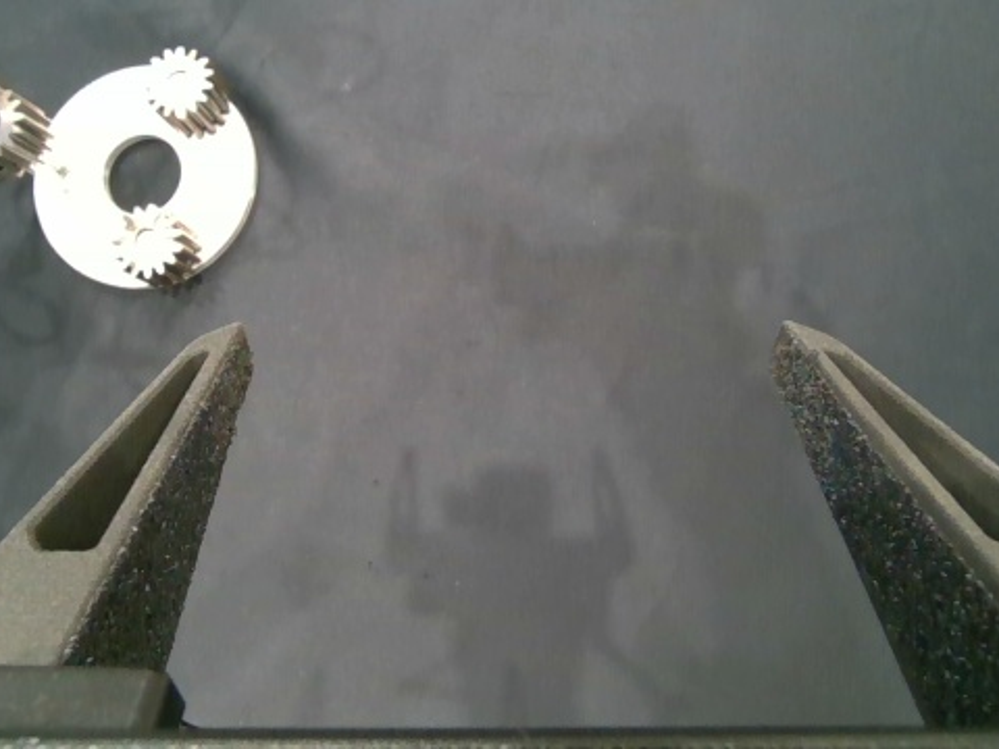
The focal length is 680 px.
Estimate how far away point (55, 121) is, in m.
0.407
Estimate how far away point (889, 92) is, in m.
0.378
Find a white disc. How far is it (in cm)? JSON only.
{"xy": [103, 121], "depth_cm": 40.5}
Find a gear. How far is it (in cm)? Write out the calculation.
Location: (186, 86)
Opposite edges: (162, 117), (211, 68)
Apparent span = sqrt((211 - 162)**2 + (117 - 68)**2) = 69 px
Actual span ~ 3.9 cm
Depth = focal length * actual span / apparent span = 680 * 3.9 / 69 = 38.4 cm
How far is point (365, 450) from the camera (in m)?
0.383
